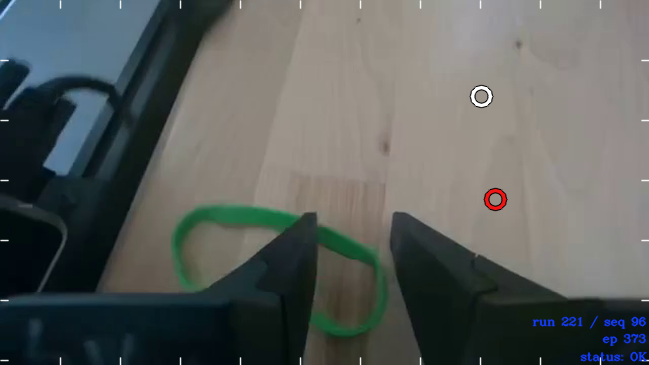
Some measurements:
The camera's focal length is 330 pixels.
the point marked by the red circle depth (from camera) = 11.8 cm.
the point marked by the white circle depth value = 13.3 cm.
